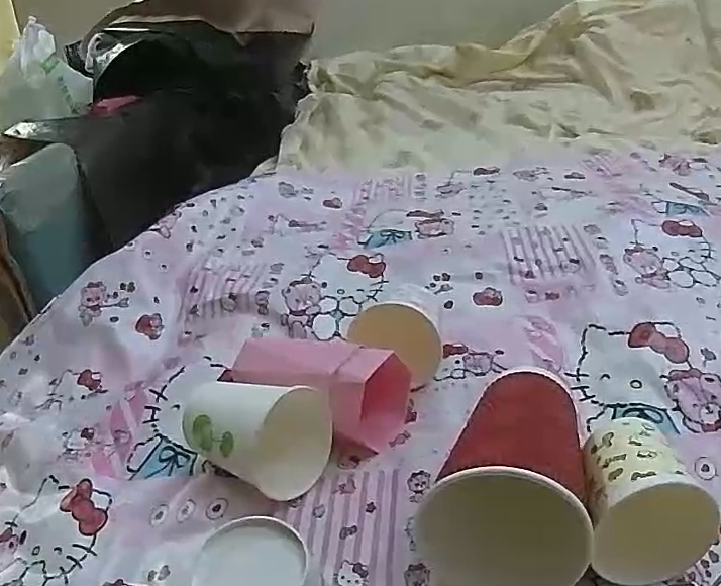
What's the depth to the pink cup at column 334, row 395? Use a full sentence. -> The pink cup at column 334, row 395 lies at roughly 15.3 inches from the camera.
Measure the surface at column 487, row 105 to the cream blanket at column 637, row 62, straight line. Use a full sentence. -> The direct distance between the surface at column 487, row 105 and the cream blanket at column 637, row 62 works out to 15.4 inches.
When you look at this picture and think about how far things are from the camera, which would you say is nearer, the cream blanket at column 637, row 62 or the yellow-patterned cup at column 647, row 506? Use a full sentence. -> Of the cream blanket at column 637, row 62 and the yellow-patterned cup at column 647, row 506, the lower depth value goes to the yellow-patterned cup.
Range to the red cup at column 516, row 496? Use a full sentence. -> From where the picture was taken, the red cup at column 516, row 496 is about 10.1 inches away.
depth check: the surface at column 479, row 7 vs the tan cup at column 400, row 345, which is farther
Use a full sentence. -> Of the surface at column 479, row 7 and the tan cup at column 400, row 345, the one farther from the camera is the surface at column 479, row 7.
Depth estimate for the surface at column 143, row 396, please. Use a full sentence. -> The distance between the camera and the surface at column 143, row 396 comes out to 18.8 inches.
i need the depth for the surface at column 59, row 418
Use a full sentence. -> From the viewpoint of this photo, the surface at column 59, row 418 is 18.4 inches away.
